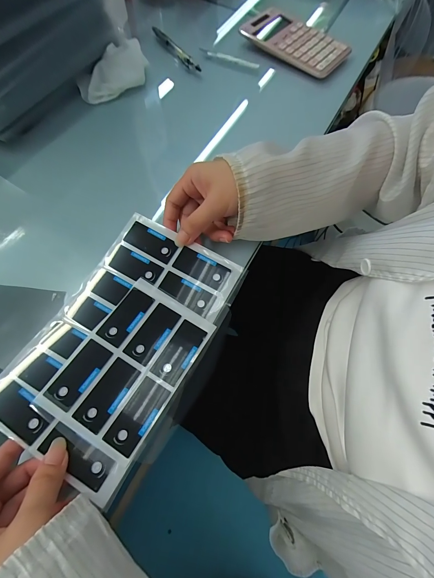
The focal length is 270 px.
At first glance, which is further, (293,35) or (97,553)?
(293,35)

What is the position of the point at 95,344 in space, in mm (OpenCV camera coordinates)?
(-116, 53, 257)

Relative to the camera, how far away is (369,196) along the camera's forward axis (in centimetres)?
33.4

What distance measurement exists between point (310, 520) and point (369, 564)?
9.3cm

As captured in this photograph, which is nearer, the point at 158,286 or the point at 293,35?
the point at 158,286

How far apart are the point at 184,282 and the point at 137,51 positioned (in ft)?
1.33

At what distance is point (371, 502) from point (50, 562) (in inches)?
8.07

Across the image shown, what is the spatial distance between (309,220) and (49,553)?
338 millimetres

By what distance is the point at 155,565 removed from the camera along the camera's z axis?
0.60 meters

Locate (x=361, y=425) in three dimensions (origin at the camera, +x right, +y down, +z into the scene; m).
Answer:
(0.130, 0.123, 0.242)

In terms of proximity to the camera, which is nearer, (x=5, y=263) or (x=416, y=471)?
(x=416, y=471)

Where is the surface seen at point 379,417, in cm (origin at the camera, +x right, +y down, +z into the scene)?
(13.4, 10.5, 22.2)

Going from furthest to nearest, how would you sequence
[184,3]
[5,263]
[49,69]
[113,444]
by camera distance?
1. [184,3]
2. [5,263]
3. [49,69]
4. [113,444]

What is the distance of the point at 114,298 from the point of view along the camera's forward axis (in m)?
0.28

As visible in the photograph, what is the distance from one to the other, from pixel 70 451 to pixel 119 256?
0.18 m

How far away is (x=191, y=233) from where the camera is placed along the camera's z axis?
0.28 m

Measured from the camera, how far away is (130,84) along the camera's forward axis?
413 mm

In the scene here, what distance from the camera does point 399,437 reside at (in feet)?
0.65

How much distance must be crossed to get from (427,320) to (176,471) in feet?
2.19

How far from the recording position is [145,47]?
59.6 cm

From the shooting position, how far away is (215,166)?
26.9 centimetres

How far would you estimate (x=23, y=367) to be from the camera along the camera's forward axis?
0.804 ft

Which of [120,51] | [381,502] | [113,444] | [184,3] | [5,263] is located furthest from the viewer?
[184,3]
